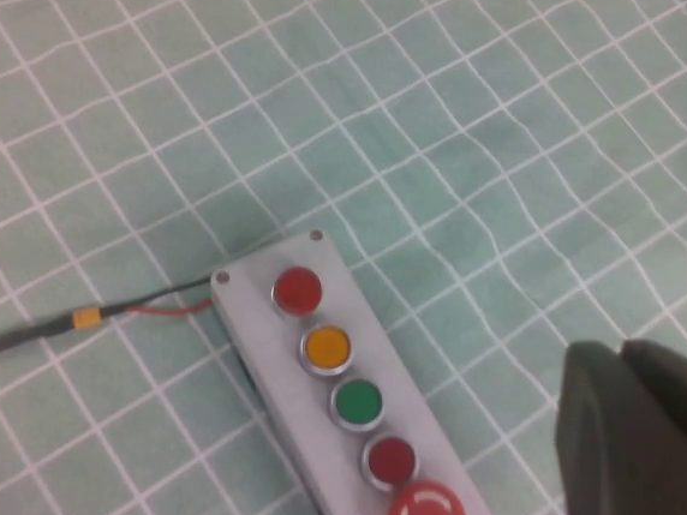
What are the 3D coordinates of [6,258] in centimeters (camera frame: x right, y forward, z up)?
(-20.9, 45.2, -0.1)

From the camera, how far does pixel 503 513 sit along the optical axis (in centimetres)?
44.7

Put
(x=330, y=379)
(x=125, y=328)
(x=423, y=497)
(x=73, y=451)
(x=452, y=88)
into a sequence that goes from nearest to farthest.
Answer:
(x=423, y=497) → (x=330, y=379) → (x=73, y=451) → (x=125, y=328) → (x=452, y=88)

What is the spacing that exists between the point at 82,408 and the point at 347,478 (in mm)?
166

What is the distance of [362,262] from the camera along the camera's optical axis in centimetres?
48.9

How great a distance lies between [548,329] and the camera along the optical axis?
1.623 ft

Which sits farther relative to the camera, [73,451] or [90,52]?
[90,52]

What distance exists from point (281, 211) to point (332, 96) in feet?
0.330

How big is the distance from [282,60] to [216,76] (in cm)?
5.0

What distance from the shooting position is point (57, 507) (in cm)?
40.8

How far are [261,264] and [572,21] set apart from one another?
1.159 feet

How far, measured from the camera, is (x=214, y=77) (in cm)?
52.1

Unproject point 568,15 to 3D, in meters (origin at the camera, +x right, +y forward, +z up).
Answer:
(0.182, 0.594, 0.197)

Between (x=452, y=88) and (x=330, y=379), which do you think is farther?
(x=452, y=88)

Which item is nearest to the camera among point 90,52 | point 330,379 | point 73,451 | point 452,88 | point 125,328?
point 330,379

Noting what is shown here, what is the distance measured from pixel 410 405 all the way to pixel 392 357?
0.028 metres

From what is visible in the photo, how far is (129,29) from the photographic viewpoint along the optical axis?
1.719 feet

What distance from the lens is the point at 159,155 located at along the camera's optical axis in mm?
493

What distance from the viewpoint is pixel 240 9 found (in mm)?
545

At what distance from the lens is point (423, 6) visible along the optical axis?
57.3cm

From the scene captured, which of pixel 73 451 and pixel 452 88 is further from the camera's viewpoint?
pixel 452 88

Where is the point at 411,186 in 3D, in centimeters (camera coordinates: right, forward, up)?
(4.8, 51.5, 5.0)

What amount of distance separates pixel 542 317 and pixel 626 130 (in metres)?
0.174
